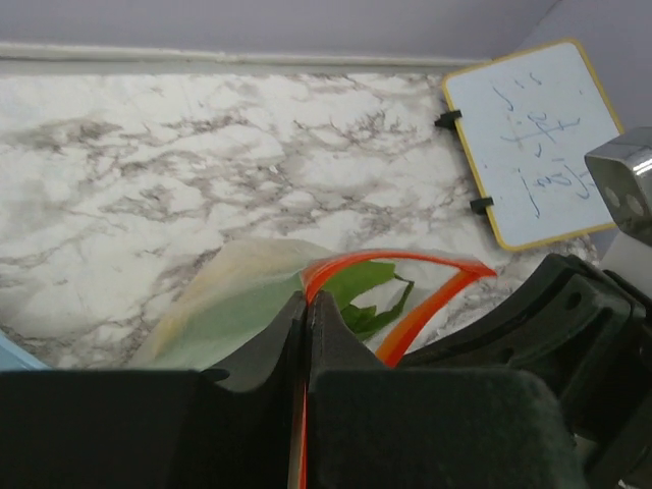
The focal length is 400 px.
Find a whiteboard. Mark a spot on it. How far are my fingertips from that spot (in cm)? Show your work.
Where the fingertips would meet: at (310, 299), depth: about 14.9 cm
Whiteboard: at (535, 107), depth: about 58.9 cm
Forward = object depth - fingertip depth = 58.9 - 14.9 = 44.0 cm
Right of the fingertips: about 31.3 cm
Down from the fingertips: about -23.0 cm
Distance = sqrt(forward^2 + right^2 + down^2) = sqrt(44.0^2 + 31.3^2 + (-23.0)^2) = 58.7 cm
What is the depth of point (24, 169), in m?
0.377
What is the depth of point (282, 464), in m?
0.067
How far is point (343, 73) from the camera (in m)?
0.591
